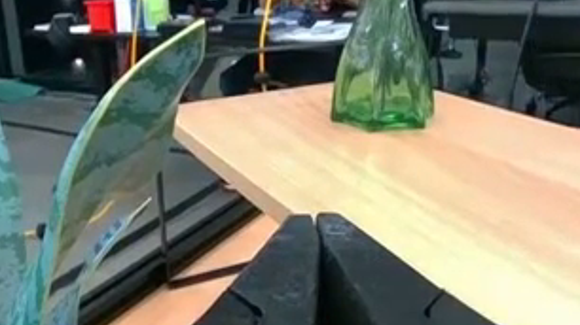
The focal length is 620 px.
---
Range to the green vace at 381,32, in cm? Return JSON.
{"value_cm": 36}
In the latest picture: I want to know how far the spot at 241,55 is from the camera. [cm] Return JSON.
{"value_cm": 226}
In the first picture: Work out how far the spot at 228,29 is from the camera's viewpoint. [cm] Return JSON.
{"value_cm": 224}
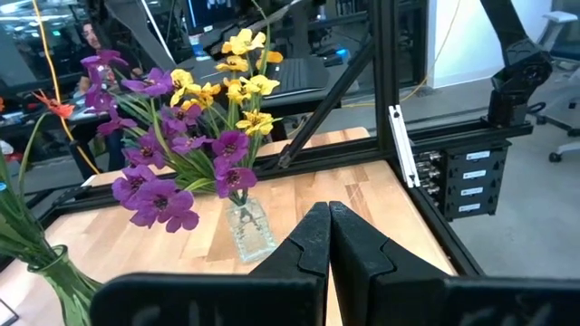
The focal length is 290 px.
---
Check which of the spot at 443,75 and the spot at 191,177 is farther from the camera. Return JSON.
{"value": "spot at 443,75"}
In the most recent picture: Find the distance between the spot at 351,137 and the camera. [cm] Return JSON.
{"value_cm": 69}
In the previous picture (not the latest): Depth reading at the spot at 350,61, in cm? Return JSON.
{"value_cm": 37}
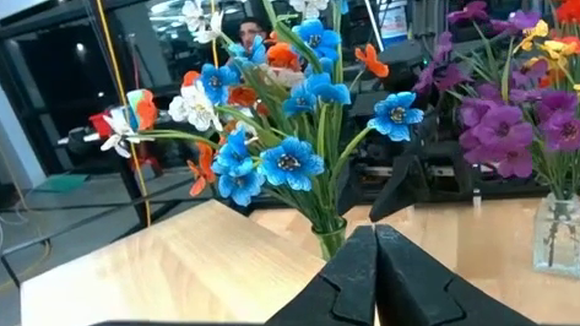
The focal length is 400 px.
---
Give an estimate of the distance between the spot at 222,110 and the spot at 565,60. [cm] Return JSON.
{"value_cm": 29}
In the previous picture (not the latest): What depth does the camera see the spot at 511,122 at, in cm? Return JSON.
{"value_cm": 56}
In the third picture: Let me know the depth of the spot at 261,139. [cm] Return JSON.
{"value_cm": 31}
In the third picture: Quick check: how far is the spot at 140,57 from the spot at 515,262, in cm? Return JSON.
{"value_cm": 396}
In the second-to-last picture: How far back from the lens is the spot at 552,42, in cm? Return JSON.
{"value_cm": 183}
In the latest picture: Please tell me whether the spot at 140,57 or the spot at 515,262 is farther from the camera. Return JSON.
{"value": "spot at 140,57"}
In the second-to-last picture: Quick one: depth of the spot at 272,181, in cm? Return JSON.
{"value_cm": 60}
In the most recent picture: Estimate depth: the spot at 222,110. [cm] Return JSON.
{"value_cm": 32}
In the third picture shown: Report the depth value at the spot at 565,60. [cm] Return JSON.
{"value_cm": 31}
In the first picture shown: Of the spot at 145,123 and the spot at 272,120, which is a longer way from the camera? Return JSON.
{"value": "spot at 272,120"}
